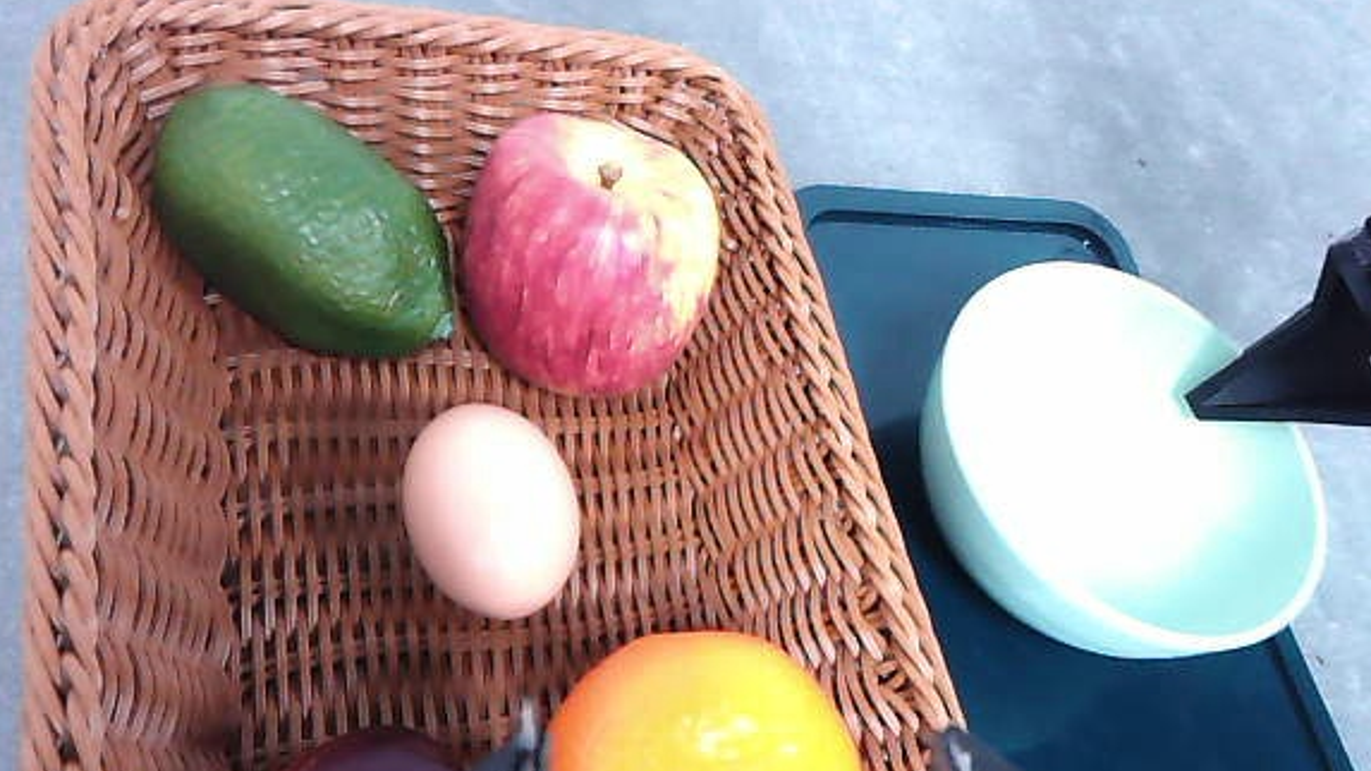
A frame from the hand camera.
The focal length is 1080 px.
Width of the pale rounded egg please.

0.042 m

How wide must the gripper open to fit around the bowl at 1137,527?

0.136 m

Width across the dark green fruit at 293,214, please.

0.053 m

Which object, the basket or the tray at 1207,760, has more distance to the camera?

the tray

